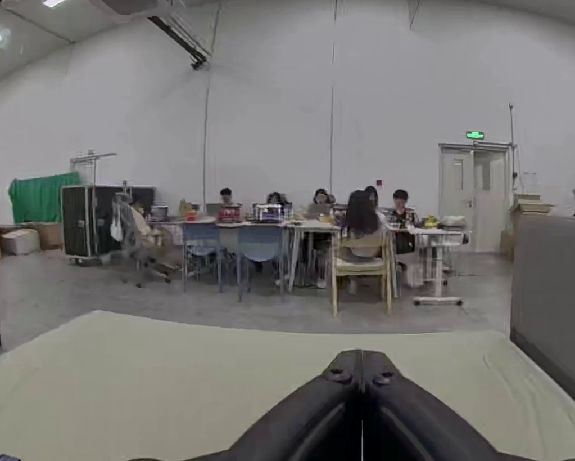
Need the farther of the surface at <116, 168> and the surface at <150, 241> from the camera.
=> surface at <116, 168>
Estimate the camera's range to the surface at <523, 250>. Use feet. Digits only.
=> 3.2
Which one is farther, camera-wise: the surface at <218, 286> or the surface at <513, 45>?
=> surface at <513, 45>
Give the depth of the surface at <520, 207> relative to the camera. Use feet. Digits only.
=> 15.8
